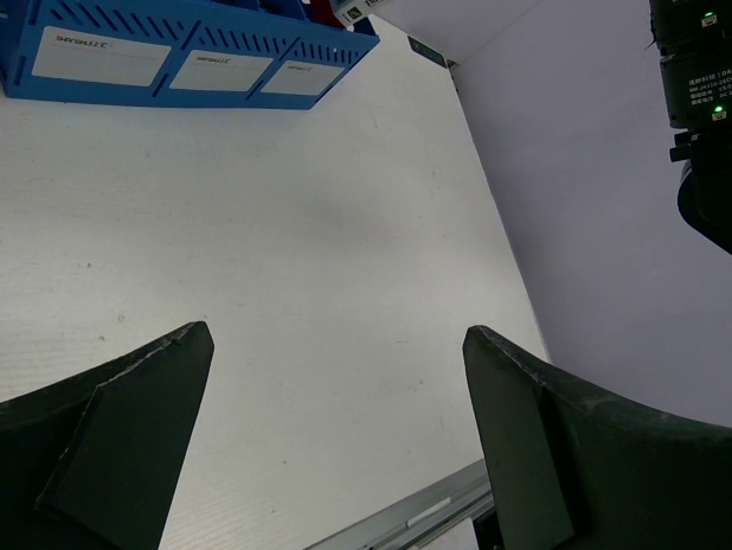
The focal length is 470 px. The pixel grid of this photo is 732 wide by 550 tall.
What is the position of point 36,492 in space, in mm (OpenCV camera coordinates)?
(-50, 33, 68)

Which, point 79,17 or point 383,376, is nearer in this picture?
point 79,17

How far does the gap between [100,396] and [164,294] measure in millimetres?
301

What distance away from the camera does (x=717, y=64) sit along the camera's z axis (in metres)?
0.299

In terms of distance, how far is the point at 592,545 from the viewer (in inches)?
2.92

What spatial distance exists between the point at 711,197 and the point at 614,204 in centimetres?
48.9

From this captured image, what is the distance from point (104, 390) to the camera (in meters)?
0.087

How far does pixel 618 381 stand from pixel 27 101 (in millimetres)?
844

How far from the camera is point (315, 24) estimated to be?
1.340ft

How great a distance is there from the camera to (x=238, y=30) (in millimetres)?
368

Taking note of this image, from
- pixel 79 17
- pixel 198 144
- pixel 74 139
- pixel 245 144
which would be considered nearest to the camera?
pixel 79 17

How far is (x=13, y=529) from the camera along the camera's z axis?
0.066m

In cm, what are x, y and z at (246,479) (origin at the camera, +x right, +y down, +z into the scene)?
(-9.4, 16.1, 36.0)

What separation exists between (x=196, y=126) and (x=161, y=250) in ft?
0.458

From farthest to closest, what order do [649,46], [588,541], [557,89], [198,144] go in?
[557,89]
[649,46]
[198,144]
[588,541]

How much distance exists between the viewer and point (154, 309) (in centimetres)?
35.6

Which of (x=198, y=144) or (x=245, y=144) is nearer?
(x=198, y=144)

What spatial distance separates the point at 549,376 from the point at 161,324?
325mm

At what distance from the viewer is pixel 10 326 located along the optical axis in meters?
0.288

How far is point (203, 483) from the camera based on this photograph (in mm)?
336

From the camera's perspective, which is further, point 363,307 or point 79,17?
point 363,307

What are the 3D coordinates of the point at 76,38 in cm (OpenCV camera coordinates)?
(-19.6, -16.0, 30.8)

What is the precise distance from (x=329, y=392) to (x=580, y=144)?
635 millimetres
